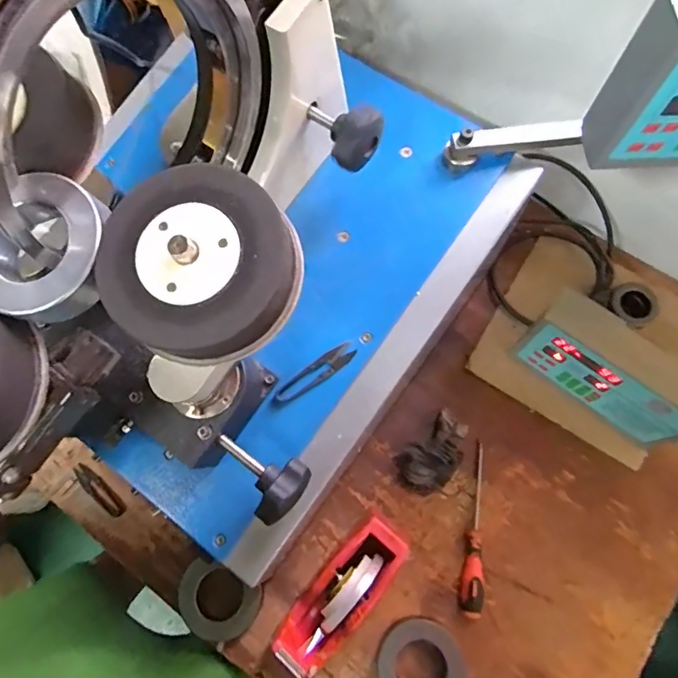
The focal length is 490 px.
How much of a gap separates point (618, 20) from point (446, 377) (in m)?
0.482

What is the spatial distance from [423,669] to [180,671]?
30.5 centimetres

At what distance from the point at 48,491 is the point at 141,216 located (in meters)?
0.556

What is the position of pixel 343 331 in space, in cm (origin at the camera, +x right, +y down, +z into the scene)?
(0.5, -0.8, 54.2)

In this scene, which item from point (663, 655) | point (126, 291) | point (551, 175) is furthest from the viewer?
point (663, 655)

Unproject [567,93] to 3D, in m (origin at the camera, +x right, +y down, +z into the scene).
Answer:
(0.307, -0.329, 0.658)

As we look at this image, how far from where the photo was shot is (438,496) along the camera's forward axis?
700 millimetres

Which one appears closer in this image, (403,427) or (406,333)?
(406,333)

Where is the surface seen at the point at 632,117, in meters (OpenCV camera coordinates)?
(0.260, -0.196, 0.433)

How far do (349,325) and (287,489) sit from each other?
0.619ft

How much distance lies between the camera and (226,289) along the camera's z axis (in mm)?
328

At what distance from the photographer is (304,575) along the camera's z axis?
0.684m

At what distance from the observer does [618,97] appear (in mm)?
443

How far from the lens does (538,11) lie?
598 millimetres

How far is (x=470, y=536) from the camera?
2.214ft

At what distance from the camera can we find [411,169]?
0.567m

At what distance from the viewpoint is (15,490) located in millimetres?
487

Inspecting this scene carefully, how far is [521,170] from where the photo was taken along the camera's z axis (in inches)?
22.27

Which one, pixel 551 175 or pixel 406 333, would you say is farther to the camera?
pixel 551 175

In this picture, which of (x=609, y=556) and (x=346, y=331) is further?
(x=609, y=556)

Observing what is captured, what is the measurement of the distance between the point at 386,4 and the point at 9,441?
0.730 m

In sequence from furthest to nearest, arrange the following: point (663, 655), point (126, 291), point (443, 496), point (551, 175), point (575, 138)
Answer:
1. point (663, 655)
2. point (551, 175)
3. point (443, 496)
4. point (575, 138)
5. point (126, 291)
